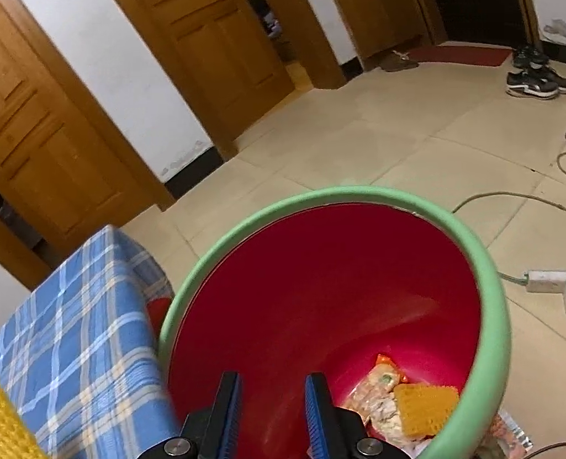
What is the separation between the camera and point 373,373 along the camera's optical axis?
371 mm

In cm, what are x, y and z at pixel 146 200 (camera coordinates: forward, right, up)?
(195.9, -81.9, 19.8)

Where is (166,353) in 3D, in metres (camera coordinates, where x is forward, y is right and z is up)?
(0.242, -0.091, -0.094)

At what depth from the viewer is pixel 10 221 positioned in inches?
73.54

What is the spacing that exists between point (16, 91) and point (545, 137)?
250.9 centimetres

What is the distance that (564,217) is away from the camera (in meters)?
0.716

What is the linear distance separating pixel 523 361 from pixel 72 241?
7.761ft

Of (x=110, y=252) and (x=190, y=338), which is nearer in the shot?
(x=190, y=338)

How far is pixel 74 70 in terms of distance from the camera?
1326mm

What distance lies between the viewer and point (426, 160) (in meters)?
1.156

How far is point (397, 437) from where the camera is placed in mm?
282

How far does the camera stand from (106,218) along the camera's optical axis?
1.950 meters

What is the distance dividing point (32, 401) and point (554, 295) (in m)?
0.932

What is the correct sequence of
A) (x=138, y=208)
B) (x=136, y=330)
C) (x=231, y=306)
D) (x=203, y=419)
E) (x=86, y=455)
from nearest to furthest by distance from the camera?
(x=203, y=419), (x=86, y=455), (x=136, y=330), (x=231, y=306), (x=138, y=208)

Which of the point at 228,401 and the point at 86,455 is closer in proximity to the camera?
the point at 228,401

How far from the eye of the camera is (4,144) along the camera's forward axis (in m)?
1.499

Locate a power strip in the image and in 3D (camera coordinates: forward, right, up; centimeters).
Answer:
(559, 282), at (56.8, 61.3, -8.2)

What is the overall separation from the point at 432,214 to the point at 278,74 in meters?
2.417
